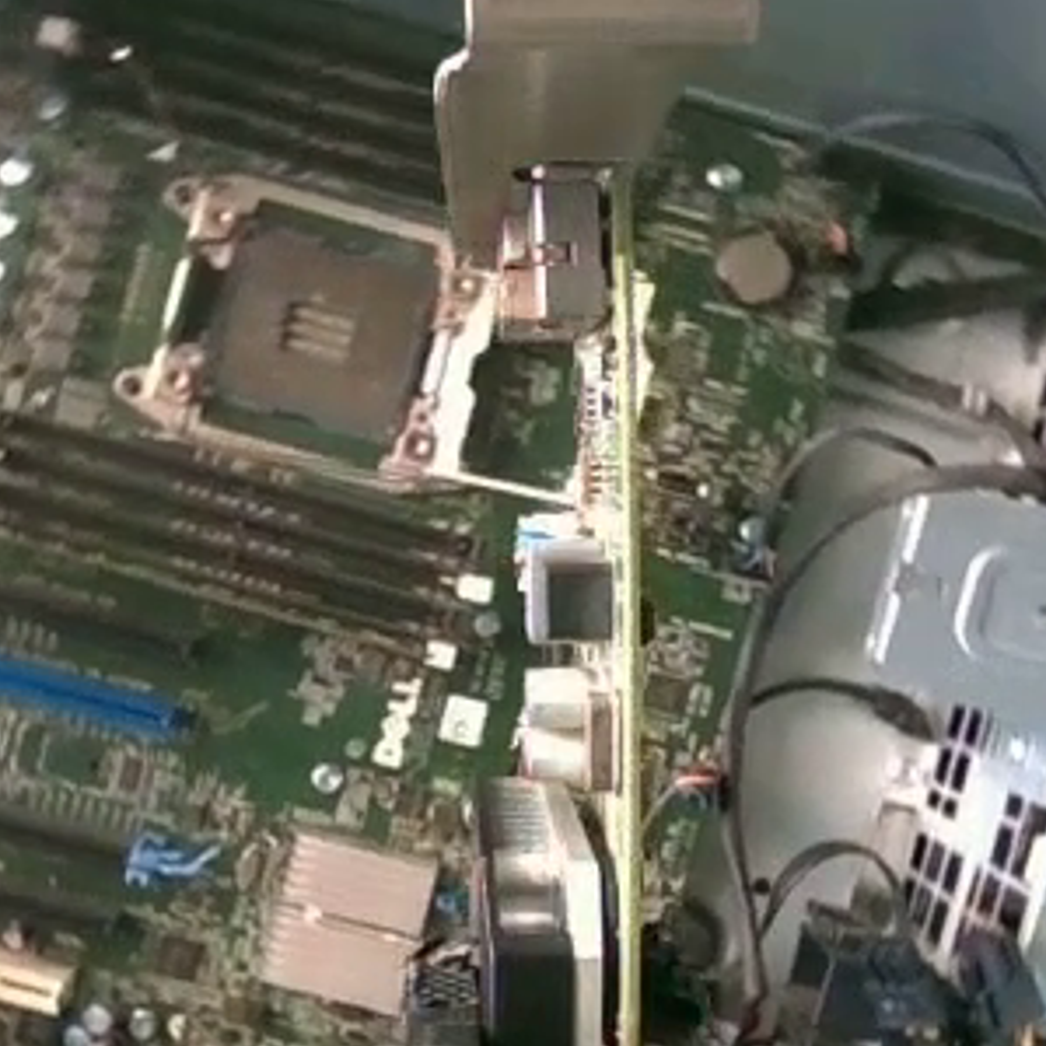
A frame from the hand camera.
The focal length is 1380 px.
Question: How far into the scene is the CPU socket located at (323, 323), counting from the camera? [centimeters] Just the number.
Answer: 38.9

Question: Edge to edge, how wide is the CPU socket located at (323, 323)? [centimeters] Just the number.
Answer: 8.8

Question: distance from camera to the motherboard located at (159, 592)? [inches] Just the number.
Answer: 15.3

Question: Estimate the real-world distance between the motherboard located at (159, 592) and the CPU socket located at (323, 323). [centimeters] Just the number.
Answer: 8.9

